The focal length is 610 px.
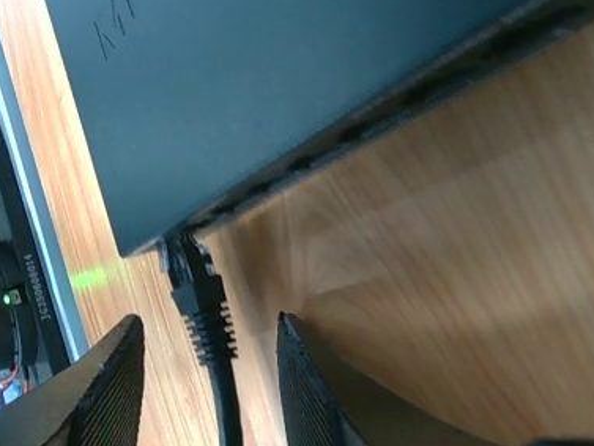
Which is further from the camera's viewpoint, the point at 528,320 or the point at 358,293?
the point at 358,293

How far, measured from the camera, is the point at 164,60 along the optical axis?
0.413 ft

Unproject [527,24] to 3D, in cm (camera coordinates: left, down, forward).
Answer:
(-2.7, -2.3, 7.6)

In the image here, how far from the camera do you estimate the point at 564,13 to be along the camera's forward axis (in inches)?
3.07

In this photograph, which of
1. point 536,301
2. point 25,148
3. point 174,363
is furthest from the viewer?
point 25,148

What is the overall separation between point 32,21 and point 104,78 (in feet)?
0.413

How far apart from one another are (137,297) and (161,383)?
3.2cm

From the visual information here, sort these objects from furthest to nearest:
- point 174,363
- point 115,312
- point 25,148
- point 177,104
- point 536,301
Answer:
point 25,148 > point 115,312 > point 174,363 > point 177,104 > point 536,301

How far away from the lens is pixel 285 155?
4.10 inches

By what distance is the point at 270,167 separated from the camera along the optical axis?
0.109 meters

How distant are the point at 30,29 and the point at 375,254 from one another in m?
0.198

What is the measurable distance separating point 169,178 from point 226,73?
0.032 meters

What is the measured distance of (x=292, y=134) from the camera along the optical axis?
0.330ft

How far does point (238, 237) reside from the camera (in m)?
0.161

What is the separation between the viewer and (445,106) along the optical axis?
0.108 m

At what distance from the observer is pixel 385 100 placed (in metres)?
0.088

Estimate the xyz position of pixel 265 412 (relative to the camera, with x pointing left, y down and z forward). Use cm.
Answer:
(0.9, 5.2, 16.7)

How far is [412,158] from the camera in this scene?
115 mm

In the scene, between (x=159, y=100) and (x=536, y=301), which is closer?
(x=536, y=301)

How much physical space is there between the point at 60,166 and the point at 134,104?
12.9cm

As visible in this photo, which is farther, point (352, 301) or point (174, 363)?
point (174, 363)

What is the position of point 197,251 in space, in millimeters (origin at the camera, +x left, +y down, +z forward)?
(25, 7, 154)

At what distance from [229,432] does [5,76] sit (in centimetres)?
23.2
